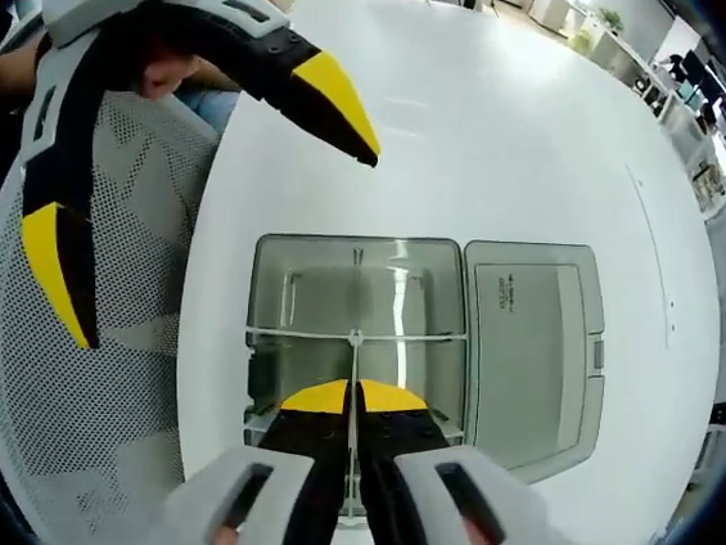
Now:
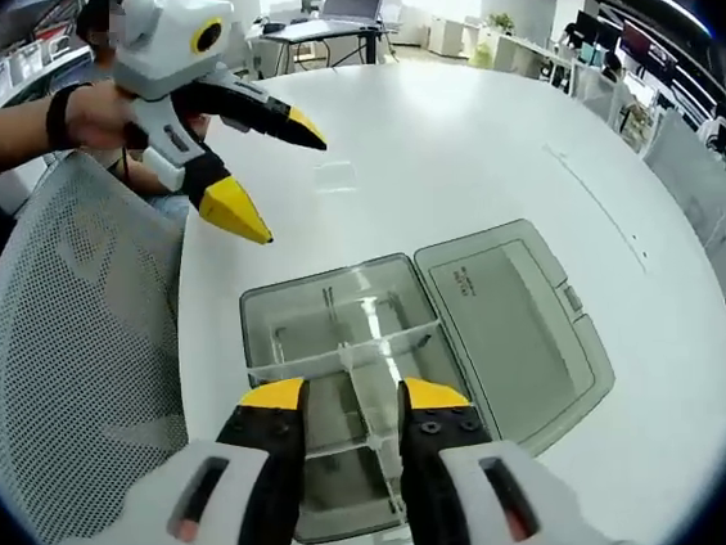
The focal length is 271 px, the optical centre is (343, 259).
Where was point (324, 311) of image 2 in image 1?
[349, 268]
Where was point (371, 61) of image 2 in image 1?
[469, 5]
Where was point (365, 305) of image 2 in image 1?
[396, 274]
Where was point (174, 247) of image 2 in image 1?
[207, 151]
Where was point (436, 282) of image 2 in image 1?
[478, 282]
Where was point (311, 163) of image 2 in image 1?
[383, 92]
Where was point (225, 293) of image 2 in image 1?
[250, 218]
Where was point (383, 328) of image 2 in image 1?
[406, 305]
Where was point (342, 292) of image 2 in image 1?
[375, 255]
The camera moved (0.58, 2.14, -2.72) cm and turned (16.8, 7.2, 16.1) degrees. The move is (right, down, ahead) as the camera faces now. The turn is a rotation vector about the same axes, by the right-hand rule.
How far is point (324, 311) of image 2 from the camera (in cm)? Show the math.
Match in image 1: (349, 268)
Lens distortion: small
Corrected for the turn = (349, 268) rotated by (-16.8, -7.2, -16.1) degrees = (328, 353)
Parallax in y = 353 − 311 = 42 px
Pixels from centre = 353 − 259 = 94 px
Depth = (focal length × move down − pixels from centre × move ahead) / parallax = (271 × 2.14 − 94 × (-2.72)) / 42 = (579.94 − (-255.68)) / 42 = 835.62 / 42 = 19.9 cm
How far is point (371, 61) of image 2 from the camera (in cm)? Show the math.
Match in image 1: (469, 5)
Lens distortion: too large to triangulate
Depth ≈ 75.7 cm
